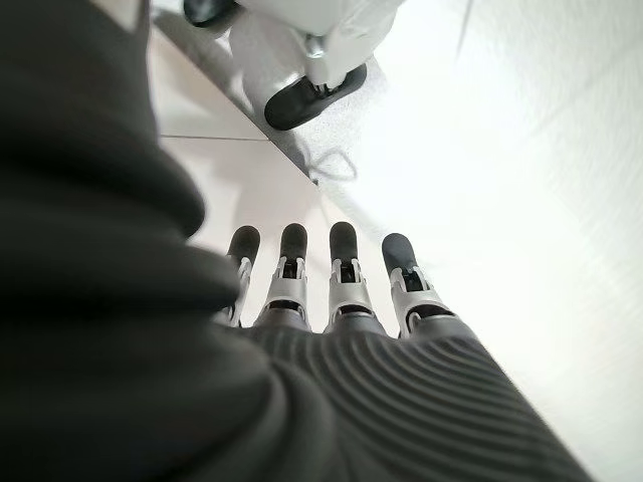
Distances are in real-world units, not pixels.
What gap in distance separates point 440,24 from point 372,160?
22.9cm

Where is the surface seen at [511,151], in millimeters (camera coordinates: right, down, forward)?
(357, -153, 492)

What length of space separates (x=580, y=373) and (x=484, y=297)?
0.222 m

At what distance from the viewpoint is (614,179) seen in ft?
1.523

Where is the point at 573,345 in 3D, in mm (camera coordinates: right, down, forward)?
(511, 189, 543)

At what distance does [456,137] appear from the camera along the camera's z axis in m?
0.507

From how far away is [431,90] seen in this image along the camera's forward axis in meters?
0.498

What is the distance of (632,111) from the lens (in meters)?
0.432

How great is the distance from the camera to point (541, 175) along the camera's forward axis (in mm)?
491

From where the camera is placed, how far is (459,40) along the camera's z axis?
1.546 ft

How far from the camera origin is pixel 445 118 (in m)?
0.504

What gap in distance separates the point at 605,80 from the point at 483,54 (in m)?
0.180

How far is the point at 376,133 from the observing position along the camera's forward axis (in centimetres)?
53.3

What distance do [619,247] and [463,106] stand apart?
0.352 m

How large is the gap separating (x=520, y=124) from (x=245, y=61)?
46.3cm

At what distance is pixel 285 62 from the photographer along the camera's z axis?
1.601 feet

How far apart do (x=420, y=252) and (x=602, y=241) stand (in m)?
0.287

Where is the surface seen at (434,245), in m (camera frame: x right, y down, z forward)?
(0.261, 0.004, 0.563)
